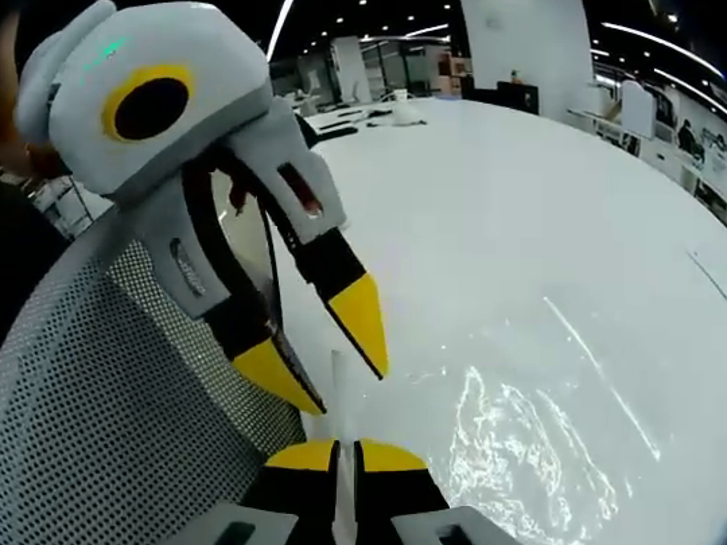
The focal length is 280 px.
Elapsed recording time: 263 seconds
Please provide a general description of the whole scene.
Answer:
A wide-angle view shows a large, glossy white work surface in an indoor space with a dark ceiling and bright linear lights. Grippers with yellow tips are visible at the bottom edge and the upper left, beside a grey perforated surface. Shiny, irregular highlights appear on the work surface, and furniture and assorted items can be seen in the background.
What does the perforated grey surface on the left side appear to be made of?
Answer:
It appears to be mesh.
Give an estimate of the distance between point 261,376 and the white table at 558,213.
Answer:
15.3 inches
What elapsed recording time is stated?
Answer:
263 seconds
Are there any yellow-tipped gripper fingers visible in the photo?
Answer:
Yes, there are.
The white table at 558,213 and point 261,376: which of them is farther from the lens?
Answer:
The white table at 558,213
